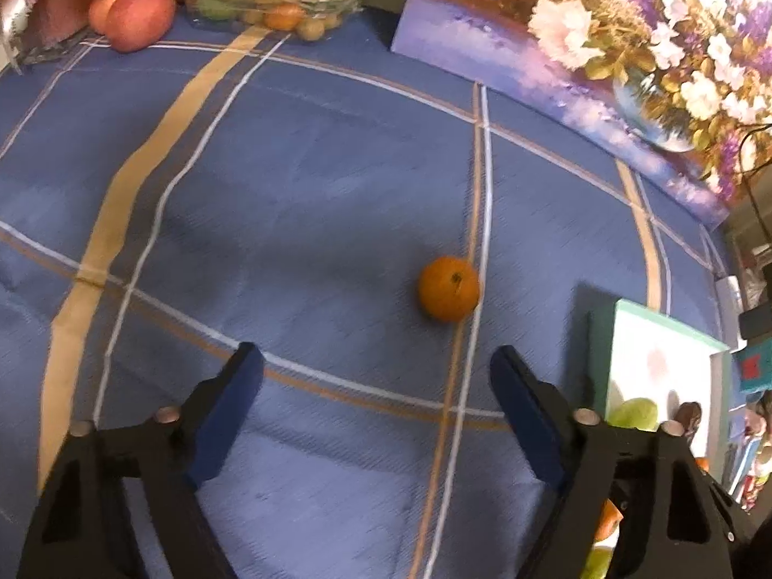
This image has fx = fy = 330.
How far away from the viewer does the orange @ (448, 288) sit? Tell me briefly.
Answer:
Looks like 17.2 cm.
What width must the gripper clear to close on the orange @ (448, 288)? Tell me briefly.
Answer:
3.5 cm, roughly.
